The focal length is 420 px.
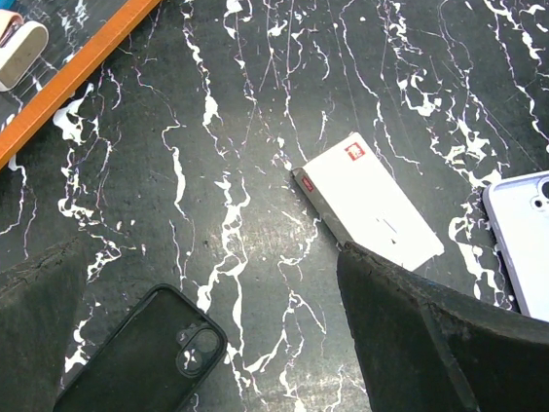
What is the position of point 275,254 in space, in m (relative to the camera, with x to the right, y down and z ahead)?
(0.000, 0.040, 0.347)

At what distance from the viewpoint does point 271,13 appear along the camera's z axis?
39.5 centimetres

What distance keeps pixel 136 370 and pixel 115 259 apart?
0.088m

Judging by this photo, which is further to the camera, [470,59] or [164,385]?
[470,59]

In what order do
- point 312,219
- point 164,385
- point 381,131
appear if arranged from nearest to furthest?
point 164,385 < point 312,219 < point 381,131

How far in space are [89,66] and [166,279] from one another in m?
0.192

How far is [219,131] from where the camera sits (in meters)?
0.364

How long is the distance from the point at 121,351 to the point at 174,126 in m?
0.191

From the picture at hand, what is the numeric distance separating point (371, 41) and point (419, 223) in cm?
17.9

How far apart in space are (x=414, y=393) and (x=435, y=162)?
1.023 feet

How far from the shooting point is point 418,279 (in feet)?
0.362

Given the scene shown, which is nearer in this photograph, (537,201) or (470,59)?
(537,201)

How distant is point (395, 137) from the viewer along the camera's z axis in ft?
1.251

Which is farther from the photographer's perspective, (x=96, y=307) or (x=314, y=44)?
(x=314, y=44)

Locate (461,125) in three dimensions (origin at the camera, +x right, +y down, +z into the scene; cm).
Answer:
(16.2, -7.1, 39.1)

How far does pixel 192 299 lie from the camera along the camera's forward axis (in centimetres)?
33.1

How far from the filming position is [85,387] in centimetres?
30.4

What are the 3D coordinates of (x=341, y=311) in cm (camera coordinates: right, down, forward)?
(5.1, 8.3, 34.3)

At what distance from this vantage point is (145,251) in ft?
1.097

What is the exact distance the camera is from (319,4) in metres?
0.403

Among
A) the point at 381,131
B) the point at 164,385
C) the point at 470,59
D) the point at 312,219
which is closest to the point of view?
the point at 164,385

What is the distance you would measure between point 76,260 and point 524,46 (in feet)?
1.444

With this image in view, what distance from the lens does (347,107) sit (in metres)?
0.382
